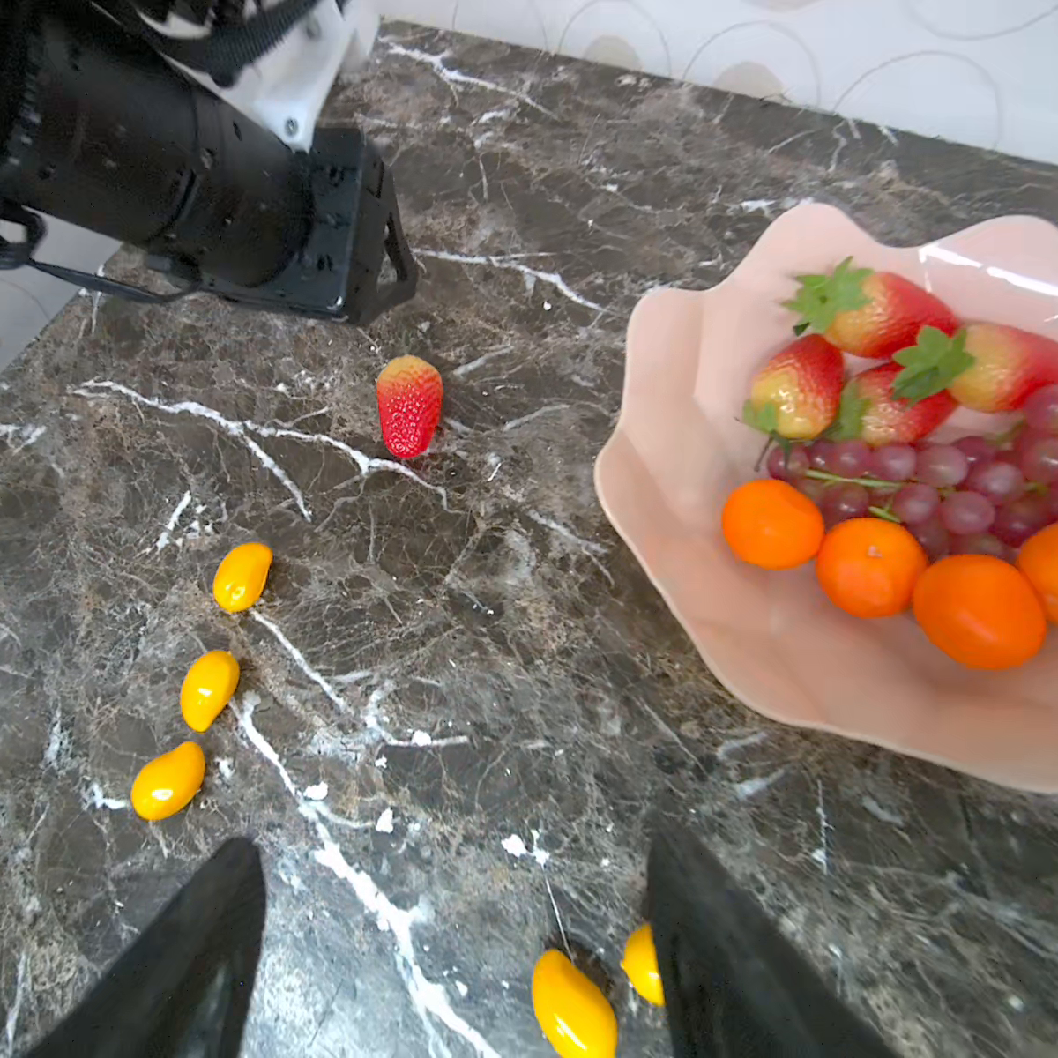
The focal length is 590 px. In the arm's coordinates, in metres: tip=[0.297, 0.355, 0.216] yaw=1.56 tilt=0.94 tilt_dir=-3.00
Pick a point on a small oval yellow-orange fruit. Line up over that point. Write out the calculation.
Small oval yellow-orange fruit: pixel (238, 585)
Going straight down, the gripper lands at: (540, 843)
Gap right in the picture ~ -0.158 m
Gap up in the picture ~ 0.121 m
Picture right, in the arm's axes = (cos(yaw), sin(yaw)) = (cos(1.56), sin(1.56)) = (0.011, 1.000)
Picture up, in the arm's axes = (-sin(yaw), cos(yaw)) = (-1.000, 0.011)
Move = gap right * picture right + gap up * picture up = -0.158 * (0.011, 1.000) + 0.121 * (-1.000, 0.011) = (-0.123, -0.157) m
New position = tip + move = (0.297, 0.355) + (-0.123, -0.157) = (0.174, 0.198) m
Distance to move = sqrt((-0.123)**2 + (-0.157)**2) = 0.199 m
Lined up before the move (within 0.02 m)? 0.199 >= 0.02, so no
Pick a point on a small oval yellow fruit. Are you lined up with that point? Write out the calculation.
Small oval yellow fruit: pixel (167, 784)
Going straight down, the gripper lands at: (540, 843)
Gap right in the picture ~ -0.182 m
Gap up in the picture ~ 0.025 m
Picture right, in the arm's axes = (cos(yaw), sin(yaw)) = (cos(1.56), sin(1.56)) = (0.011, 1.000)
Picture up, in the arm's axes = (-sin(yaw), cos(yaw)) = (-1.000, 0.011)
Move = gap right * picture right + gap up * picture up = -0.182 * (0.011, 1.000) + 0.025 * (-1.000, 0.011) = (-0.027, -0.182) m
New position = tip + move = (0.297, 0.355) + (-0.027, -0.182) = (0.270, 0.173) m
Distance to move = sqrt((-0.027)**2 + (-0.182)**2) = 0.184 m
Lined up (within 0.02 m)? 0.184 >= 0.02, so no
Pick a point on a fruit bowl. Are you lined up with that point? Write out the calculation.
Fruit bowl: pixel (825, 670)
Going straight down, the gripper lands at: (540, 843)
Gap right in the picture ~ 0.126 m
Gap up in the picture ~ 0.060 m
Picture right, in the arm's axes = (cos(yaw), sin(yaw)) = (cos(1.56), sin(1.56)) = (0.011, 1.000)
Picture up, in the arm's axes = (-sin(yaw), cos(yaw)) = (-1.000, 0.011)
Move = gap right * picture right + gap up * picture up = 0.126 * (0.011, 1.000) + 0.060 * (-1.000, 0.011) = (-0.059, 0.127) m
New position = tip + move = (0.297, 0.355) + (-0.059, 0.127) = (0.238, 0.482) m
Distance to move = sqrt((-0.059)**2 + 0.127**2) = 0.140 m
Lined up (within 0.02 m)? 0.140 >= 0.02, so no
